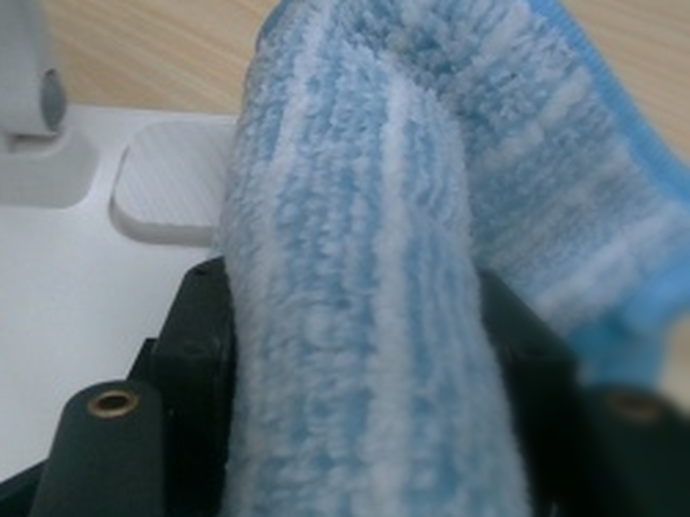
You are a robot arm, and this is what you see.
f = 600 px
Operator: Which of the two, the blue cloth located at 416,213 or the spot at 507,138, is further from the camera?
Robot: The spot at 507,138
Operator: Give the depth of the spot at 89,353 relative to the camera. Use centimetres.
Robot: 12.6 cm
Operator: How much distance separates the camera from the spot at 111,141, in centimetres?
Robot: 16.0 cm
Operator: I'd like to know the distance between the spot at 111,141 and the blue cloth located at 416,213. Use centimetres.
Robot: 11.1 cm
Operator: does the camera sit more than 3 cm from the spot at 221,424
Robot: Yes
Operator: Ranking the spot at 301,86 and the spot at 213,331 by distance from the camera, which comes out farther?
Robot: The spot at 301,86
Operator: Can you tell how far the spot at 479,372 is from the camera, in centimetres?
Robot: 6.7 cm
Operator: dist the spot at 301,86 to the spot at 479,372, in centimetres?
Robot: 5.2 cm
